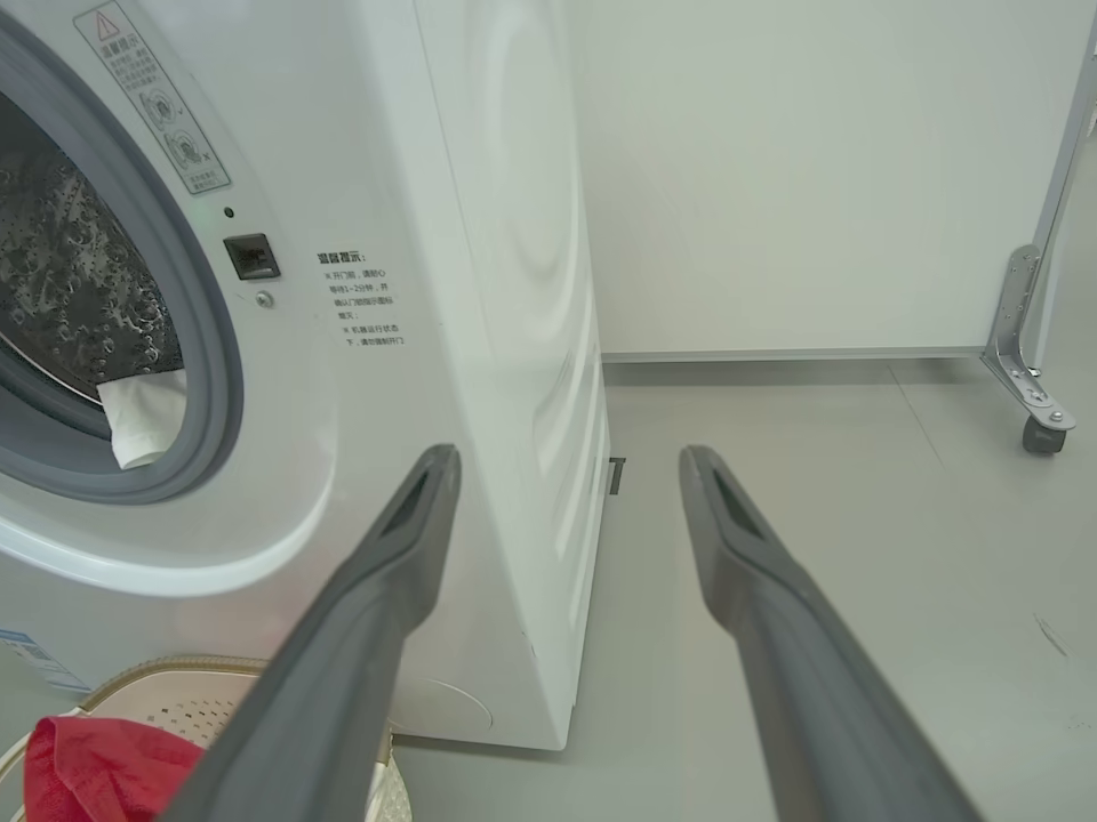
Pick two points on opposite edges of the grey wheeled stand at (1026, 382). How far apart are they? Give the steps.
Physical size ≈ 25.5 cm
Edges: (1005, 277), (1041, 453)
Apparent size = √((1041 − 1005)² + (453 − 277)²) = 180 px
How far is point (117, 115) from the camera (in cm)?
24.6
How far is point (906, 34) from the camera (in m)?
0.632
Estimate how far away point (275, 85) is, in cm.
21.1
